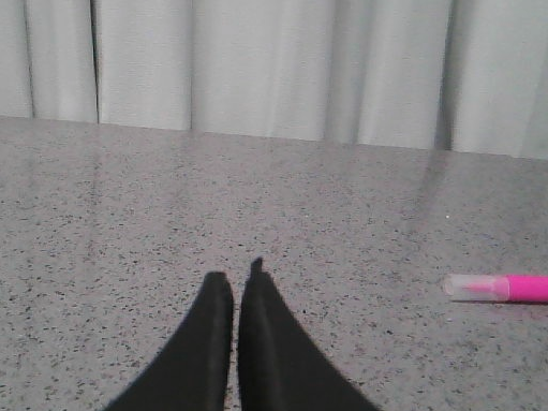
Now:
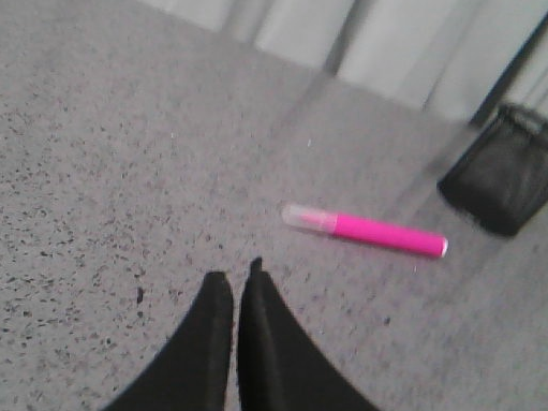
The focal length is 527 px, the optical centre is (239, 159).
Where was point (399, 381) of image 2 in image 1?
out of view
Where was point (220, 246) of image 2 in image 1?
[388, 331]
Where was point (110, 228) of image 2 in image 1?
hidden
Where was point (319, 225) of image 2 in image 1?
[491, 293]
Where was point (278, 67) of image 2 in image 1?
[388, 156]
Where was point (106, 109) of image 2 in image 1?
[239, 228]
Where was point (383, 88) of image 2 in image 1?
[507, 149]
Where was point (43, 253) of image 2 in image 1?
hidden
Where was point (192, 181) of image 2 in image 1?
[339, 275]
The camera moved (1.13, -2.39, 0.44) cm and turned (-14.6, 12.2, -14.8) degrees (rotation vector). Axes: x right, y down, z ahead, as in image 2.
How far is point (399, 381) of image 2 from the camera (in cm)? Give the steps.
Same point in image 1: out of view, so can't triangulate
Depth ~ 27.7 cm
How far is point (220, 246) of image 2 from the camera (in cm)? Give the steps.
Same point in image 1: (388, 331)
Lens distortion: small
Without the rotation = (388, 331) rotated by (14.6, -12.2, 14.8) degrees = (240, 205)
Disparity in y = 205 - 246 = -41 px
Pixels from centre = 205 - 159 = 46 px
Depth = (focal length * move down - pixels from centre * move ahead) / disparity = (527 * (-2.39) - 46 * 0.44) / (-41) = (-1259.53 - 20.24) / (-41) = -1279.77 / (-41) = 31.2 cm
